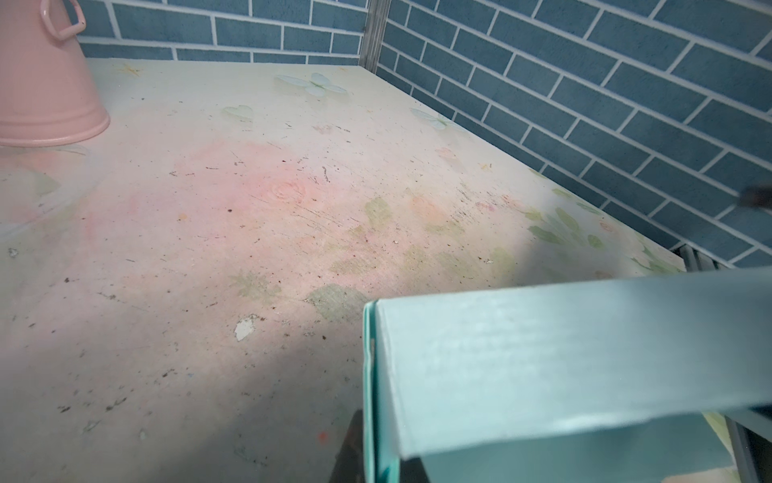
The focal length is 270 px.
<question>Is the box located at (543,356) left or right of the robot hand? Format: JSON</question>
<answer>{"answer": "right"}</answer>
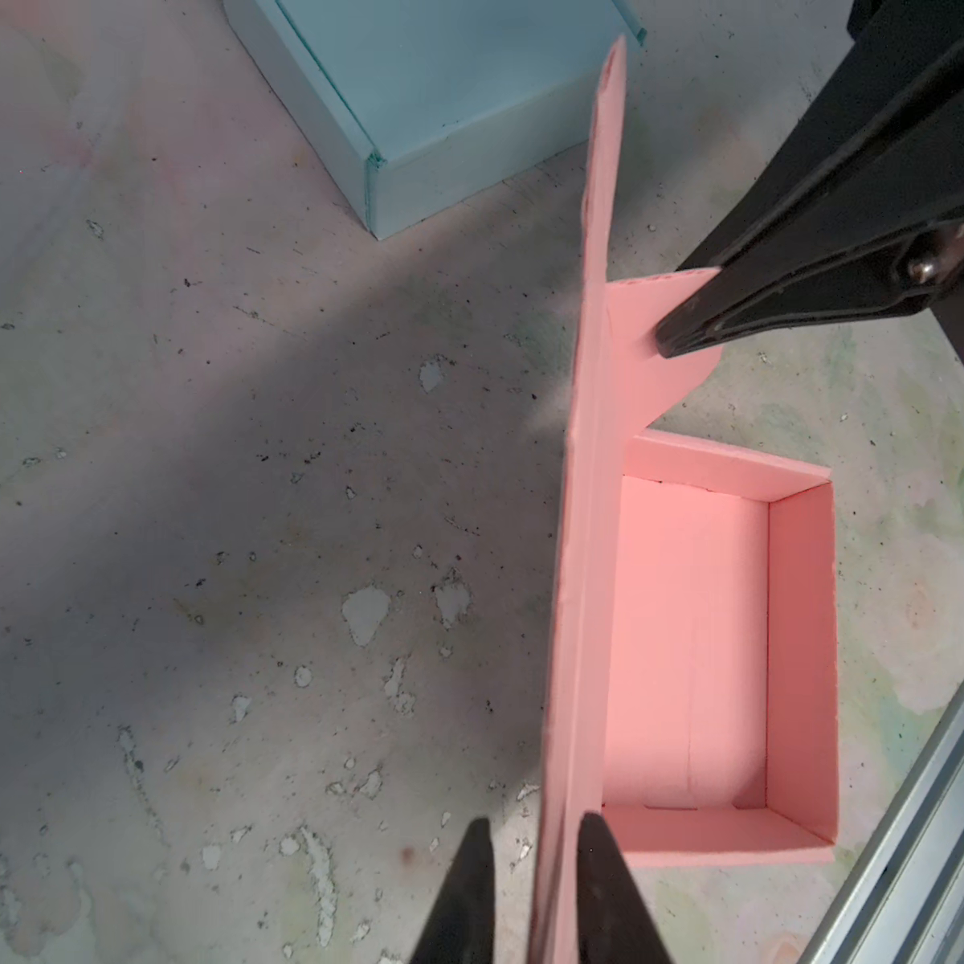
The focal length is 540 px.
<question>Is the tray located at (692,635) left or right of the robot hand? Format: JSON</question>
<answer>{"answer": "right"}</answer>
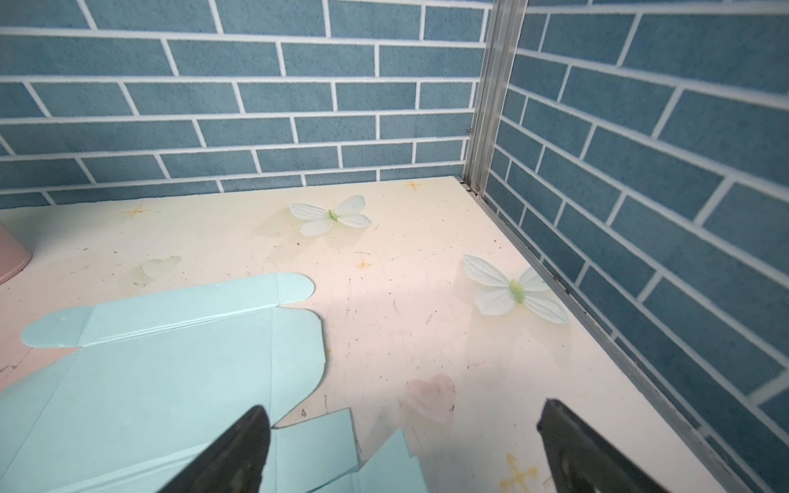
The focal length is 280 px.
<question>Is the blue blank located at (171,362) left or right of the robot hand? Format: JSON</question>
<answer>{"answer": "left"}</answer>
